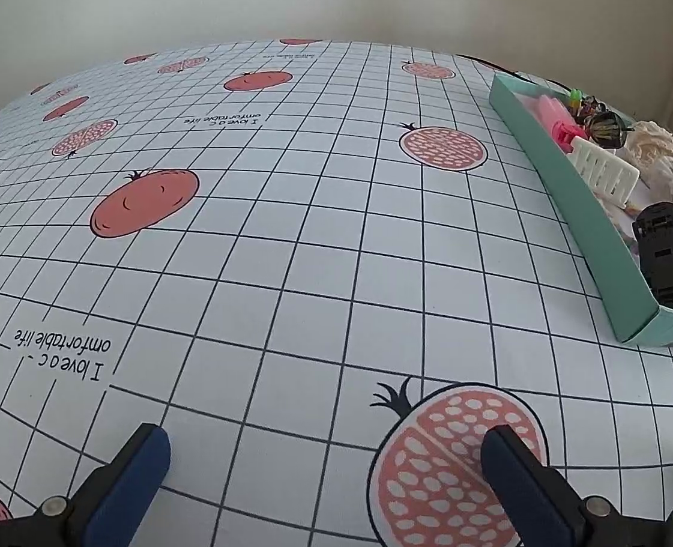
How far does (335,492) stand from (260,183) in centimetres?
16.7

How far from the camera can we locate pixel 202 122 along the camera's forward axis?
10.76 inches

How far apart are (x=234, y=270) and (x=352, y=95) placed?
0.229 metres

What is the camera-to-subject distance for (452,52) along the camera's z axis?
20.60 inches

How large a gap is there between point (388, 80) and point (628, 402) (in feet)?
1.163

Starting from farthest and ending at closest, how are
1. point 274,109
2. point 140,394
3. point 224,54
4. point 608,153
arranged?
point 224,54 → point 274,109 → point 608,153 → point 140,394

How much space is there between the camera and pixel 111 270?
0.161 metres

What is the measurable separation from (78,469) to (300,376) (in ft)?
0.304

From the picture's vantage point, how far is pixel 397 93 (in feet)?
1.055

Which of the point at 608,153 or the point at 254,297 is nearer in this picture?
the point at 254,297

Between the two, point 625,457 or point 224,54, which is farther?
point 224,54

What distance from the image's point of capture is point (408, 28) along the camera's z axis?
1.677 ft

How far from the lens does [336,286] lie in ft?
0.510

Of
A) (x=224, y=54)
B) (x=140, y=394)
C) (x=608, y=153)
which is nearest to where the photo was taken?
(x=140, y=394)

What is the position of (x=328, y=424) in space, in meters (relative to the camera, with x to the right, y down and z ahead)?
(-0.002, 0.050, 0.114)

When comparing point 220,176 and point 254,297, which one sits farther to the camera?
point 220,176

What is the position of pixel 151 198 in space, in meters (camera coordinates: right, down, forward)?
(-0.110, -0.048, 0.201)

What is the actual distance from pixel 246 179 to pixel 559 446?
207 mm

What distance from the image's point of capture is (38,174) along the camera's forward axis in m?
0.245

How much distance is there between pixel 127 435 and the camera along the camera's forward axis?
0.351 ft

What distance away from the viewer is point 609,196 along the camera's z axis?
0.198 m

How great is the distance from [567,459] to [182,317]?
16.2 centimetres

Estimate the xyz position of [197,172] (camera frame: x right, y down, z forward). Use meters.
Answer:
(-0.088, -0.067, 0.219)
